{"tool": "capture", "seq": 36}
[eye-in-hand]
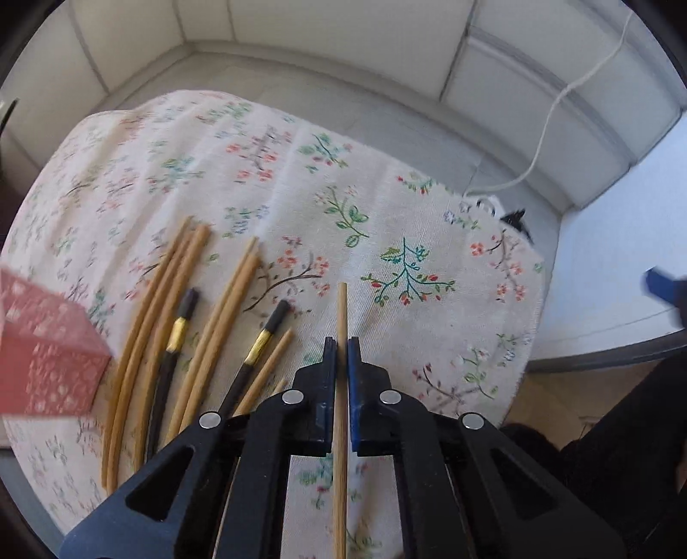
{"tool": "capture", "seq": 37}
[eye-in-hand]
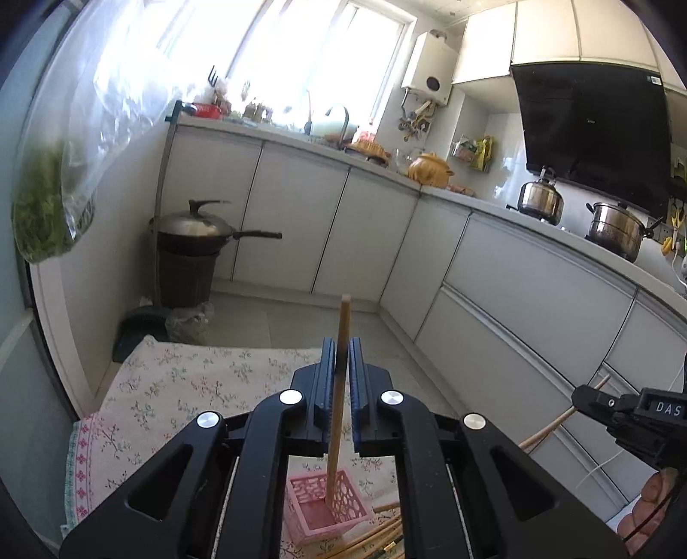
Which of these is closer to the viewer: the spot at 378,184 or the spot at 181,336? the spot at 181,336
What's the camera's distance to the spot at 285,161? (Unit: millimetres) 1019 mm
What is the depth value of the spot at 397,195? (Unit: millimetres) 1252 mm
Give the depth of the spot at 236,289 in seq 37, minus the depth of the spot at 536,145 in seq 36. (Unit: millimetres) 795 mm
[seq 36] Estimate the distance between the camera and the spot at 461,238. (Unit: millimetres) 171 mm
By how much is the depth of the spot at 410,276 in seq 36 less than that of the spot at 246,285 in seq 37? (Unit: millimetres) 1053 mm
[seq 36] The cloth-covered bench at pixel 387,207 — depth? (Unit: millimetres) 174 mm
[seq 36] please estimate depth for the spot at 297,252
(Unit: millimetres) 162 mm
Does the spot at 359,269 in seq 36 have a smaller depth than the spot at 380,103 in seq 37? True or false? true
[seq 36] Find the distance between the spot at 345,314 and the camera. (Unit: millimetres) 138 mm
